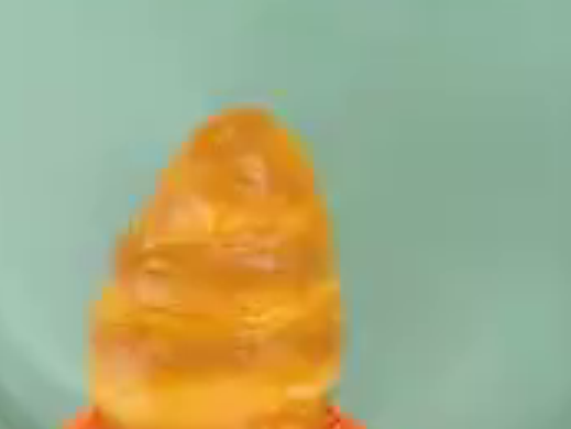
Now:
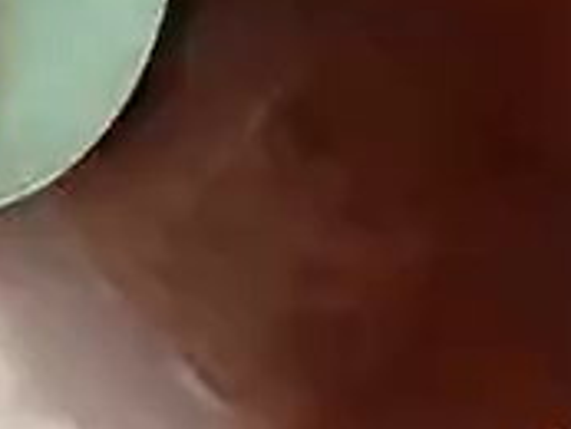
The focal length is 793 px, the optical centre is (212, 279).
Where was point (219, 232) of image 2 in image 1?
out of view
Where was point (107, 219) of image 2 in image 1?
out of view
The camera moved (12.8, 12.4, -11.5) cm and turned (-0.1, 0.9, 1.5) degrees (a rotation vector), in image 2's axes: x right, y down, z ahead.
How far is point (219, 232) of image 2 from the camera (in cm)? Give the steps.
In image 1: out of view, so can't triangulate
Depth by eye ~ 34.6 cm
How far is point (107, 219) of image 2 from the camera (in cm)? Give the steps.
In image 1: out of view, so can't triangulate
Depth by eye ~ 36.3 cm
